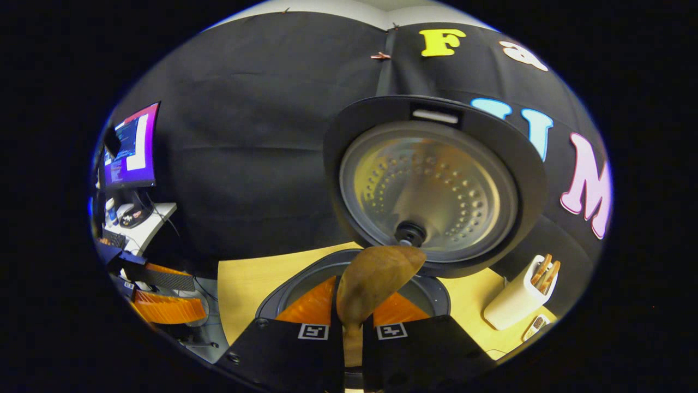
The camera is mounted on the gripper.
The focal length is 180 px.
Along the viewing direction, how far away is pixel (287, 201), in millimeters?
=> Close to 831mm.
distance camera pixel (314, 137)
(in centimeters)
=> It's roughly 75.5cm from the lens.
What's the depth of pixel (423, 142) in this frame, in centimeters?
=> Maybe 14.8cm.
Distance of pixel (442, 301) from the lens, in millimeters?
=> Roughly 194mm.
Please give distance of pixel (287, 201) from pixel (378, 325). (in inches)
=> ~32.7in
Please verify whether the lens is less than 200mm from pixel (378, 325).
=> Yes
